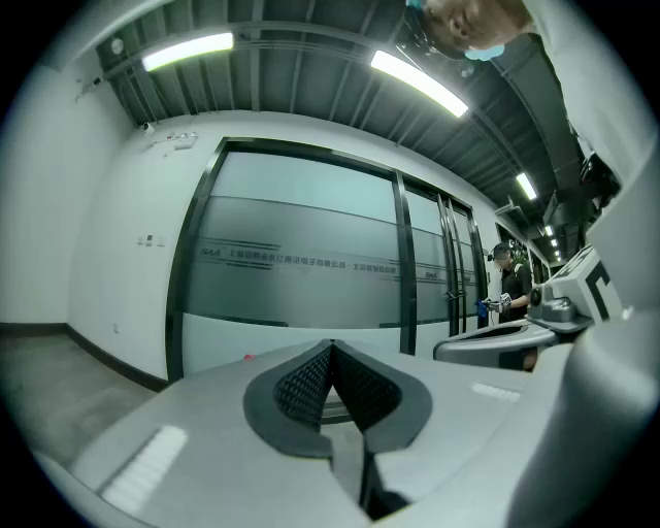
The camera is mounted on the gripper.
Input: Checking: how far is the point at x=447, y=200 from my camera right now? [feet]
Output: about 6.3 feet
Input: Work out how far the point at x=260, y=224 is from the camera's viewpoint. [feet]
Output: about 4.1 feet
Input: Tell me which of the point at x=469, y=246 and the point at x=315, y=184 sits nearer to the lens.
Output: the point at x=315, y=184
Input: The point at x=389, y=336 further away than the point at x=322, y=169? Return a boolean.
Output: false
